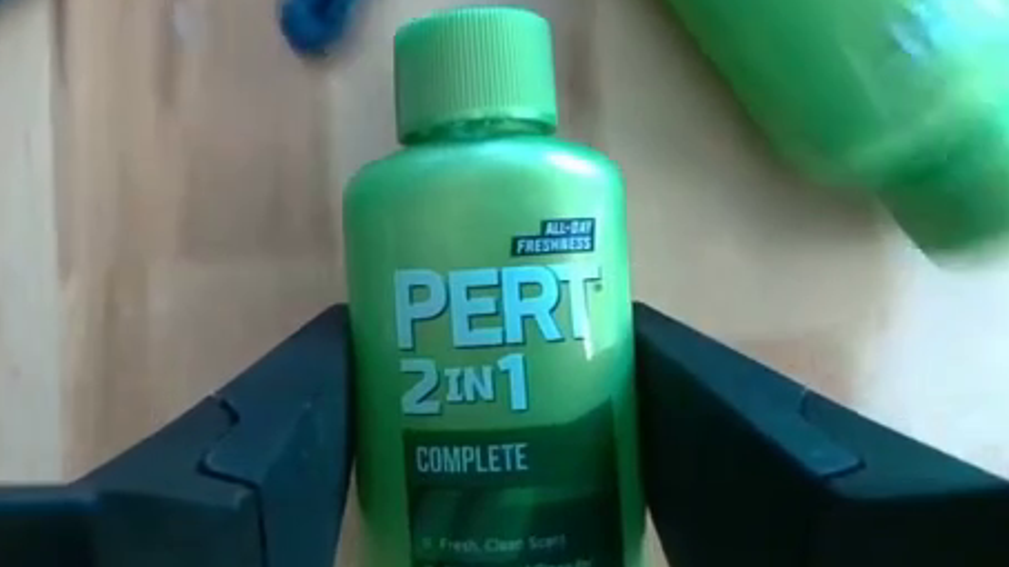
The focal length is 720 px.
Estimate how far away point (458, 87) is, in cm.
8.9
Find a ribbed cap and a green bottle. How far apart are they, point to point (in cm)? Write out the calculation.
Ribbed cap: at (474, 70), depth: about 9.0 cm
Green bottle: at (485, 214), depth: about 8.2 cm
Offset in the image plane: about 1.8 cm
Depth offset = 9.0 - 8.2 = 0.8 cm
Distance = sqrt(offset in the image plane^2 + depth offset^2) = sqrt(1.8^2 + 0.8^2) = 2.0 cm
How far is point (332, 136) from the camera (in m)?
0.113
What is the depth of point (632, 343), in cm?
9.1
